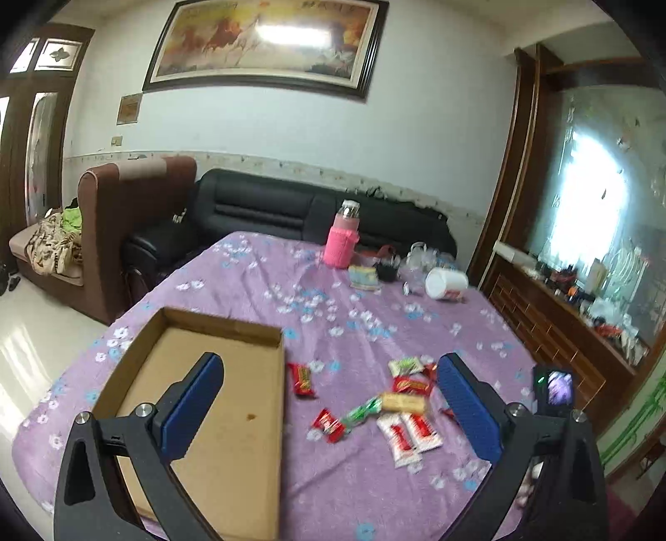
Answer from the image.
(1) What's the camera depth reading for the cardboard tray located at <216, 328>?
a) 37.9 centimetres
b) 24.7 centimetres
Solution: a
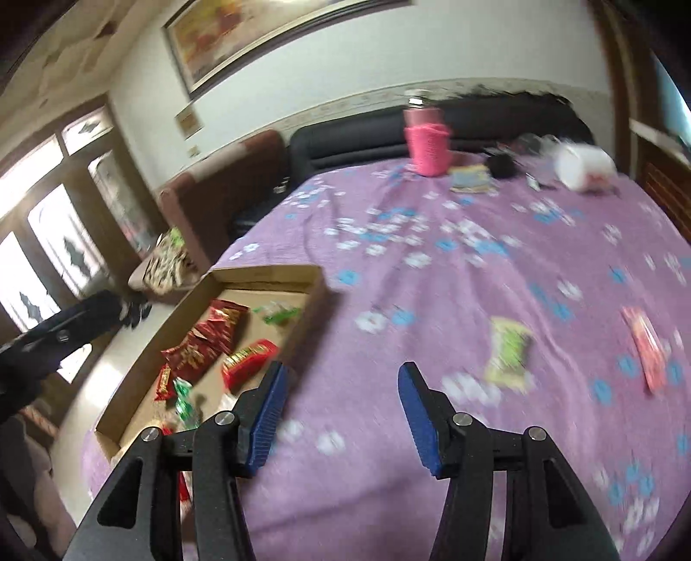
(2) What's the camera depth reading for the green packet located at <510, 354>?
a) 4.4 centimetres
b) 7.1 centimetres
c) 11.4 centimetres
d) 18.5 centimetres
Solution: d
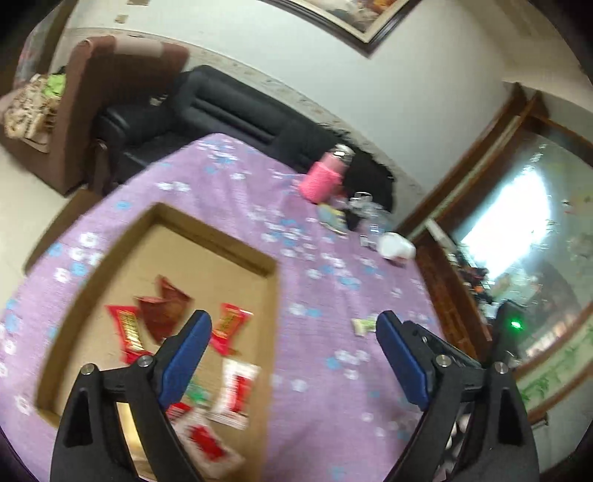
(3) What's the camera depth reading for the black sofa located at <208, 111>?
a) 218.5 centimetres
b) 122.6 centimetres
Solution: b
